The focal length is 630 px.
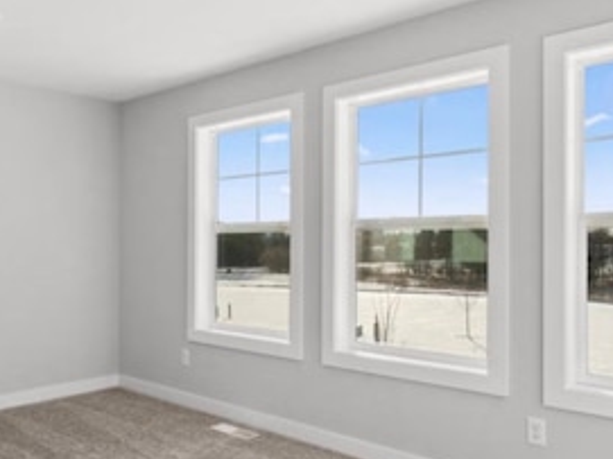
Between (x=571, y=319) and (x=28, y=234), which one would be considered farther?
(x=28, y=234)

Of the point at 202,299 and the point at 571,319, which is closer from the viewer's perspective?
the point at 571,319

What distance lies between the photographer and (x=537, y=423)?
3.12 metres

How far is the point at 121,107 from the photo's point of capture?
17.3ft

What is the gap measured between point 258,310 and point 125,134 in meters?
1.97

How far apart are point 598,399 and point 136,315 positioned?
343 cm

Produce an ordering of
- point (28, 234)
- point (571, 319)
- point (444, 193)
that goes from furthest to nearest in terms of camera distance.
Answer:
1. point (28, 234)
2. point (444, 193)
3. point (571, 319)

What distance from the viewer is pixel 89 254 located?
501 cm

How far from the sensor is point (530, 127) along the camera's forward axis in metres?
3.20

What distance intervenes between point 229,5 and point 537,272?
202cm

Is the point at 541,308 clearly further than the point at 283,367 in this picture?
No

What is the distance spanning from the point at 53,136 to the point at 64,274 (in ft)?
3.61

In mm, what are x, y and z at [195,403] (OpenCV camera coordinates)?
(-850, 1312, 4592)

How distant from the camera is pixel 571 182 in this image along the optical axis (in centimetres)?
312

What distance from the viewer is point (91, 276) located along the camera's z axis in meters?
5.01

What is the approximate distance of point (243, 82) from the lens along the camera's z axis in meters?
4.42

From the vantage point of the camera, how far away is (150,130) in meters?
5.04

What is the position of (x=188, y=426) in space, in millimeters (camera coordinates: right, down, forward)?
(-813, 1338, 4133)

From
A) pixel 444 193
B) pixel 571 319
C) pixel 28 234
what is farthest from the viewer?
pixel 28 234

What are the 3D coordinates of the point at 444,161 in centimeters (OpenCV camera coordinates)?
(73, -37, 367)

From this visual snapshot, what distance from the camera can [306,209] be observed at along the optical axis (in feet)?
13.3

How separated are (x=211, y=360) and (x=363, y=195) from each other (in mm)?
1662

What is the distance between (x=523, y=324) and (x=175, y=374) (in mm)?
2686
